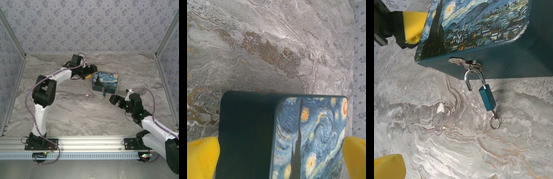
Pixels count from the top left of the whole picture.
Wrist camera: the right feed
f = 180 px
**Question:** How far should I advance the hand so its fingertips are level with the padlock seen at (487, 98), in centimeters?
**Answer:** 9.7 cm

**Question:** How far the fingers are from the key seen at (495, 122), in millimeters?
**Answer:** 115 mm

